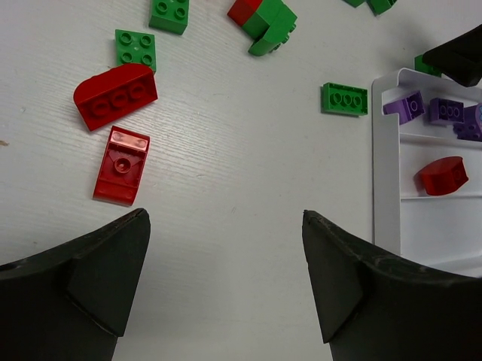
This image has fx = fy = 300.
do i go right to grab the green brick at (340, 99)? yep
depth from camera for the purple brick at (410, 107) The distance from the camera to the purple brick at (410, 107) is 15.1 inches.
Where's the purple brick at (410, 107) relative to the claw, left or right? The lateral correction needed for the purple brick at (410, 107) is to the right.
